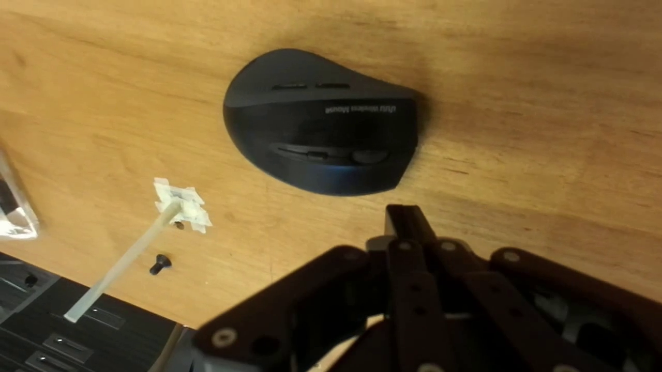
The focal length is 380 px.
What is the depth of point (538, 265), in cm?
11.5
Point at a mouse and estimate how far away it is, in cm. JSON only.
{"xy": [320, 123], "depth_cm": 16.4}
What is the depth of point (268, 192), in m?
0.25
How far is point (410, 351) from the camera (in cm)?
7.3
